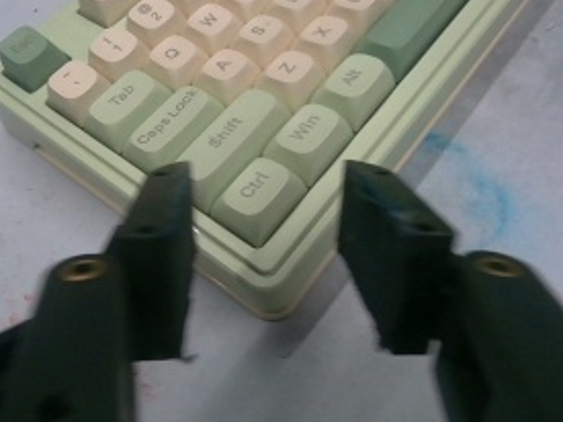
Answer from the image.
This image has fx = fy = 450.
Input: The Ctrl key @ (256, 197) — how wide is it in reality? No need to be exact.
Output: 2 cm
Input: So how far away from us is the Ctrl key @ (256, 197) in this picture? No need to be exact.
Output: 12 cm
